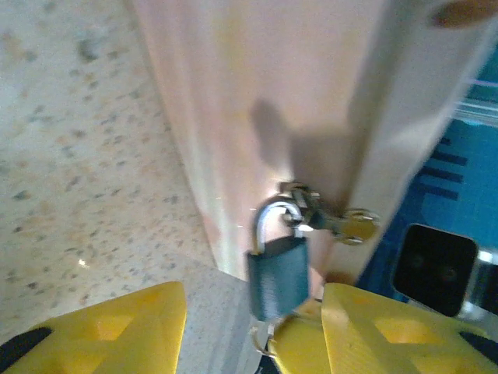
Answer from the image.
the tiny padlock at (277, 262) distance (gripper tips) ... 16 mm
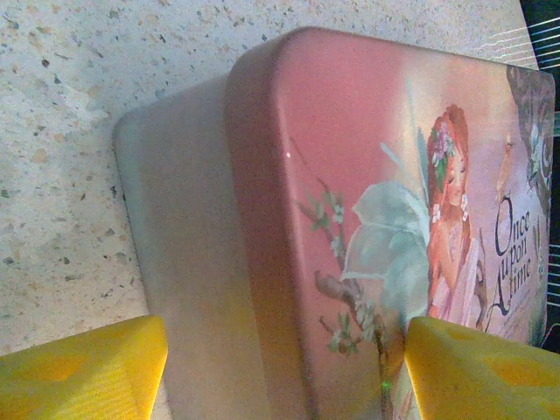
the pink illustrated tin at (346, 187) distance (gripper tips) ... 47 mm
